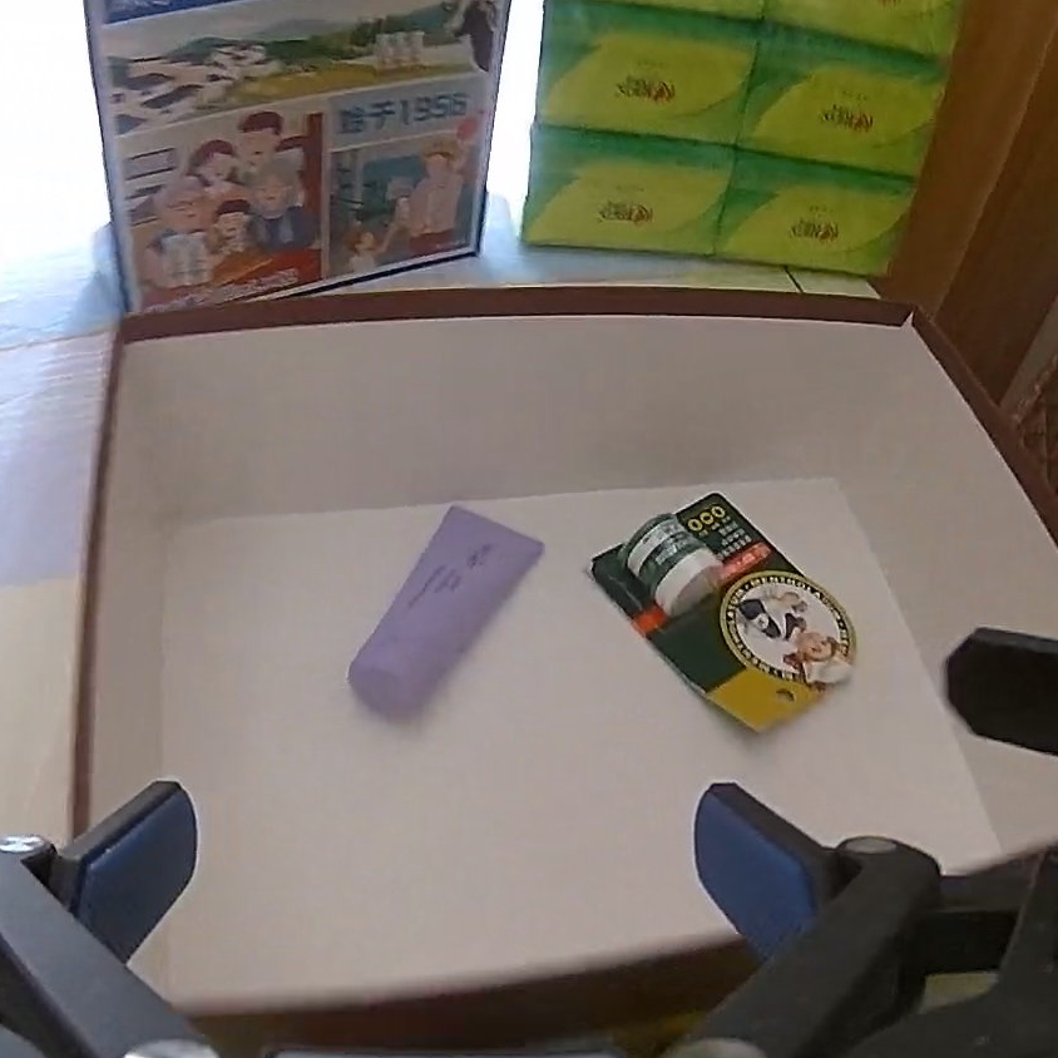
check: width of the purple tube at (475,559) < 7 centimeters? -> yes
